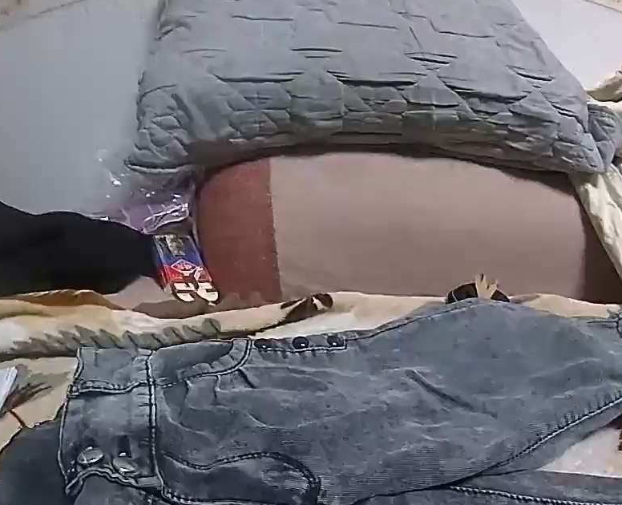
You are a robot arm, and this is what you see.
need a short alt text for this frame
Grey denim jeans laid out on a patterned blanket in front of two stacked pillows.
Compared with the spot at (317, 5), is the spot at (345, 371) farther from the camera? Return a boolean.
False
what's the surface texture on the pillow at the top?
quilted, with stitched creases
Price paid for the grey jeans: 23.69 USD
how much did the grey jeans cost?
23.69 USD
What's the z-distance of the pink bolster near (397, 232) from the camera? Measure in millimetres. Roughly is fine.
589
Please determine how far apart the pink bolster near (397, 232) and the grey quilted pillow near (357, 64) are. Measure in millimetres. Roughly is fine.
211
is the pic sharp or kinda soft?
a bit soft and grainy
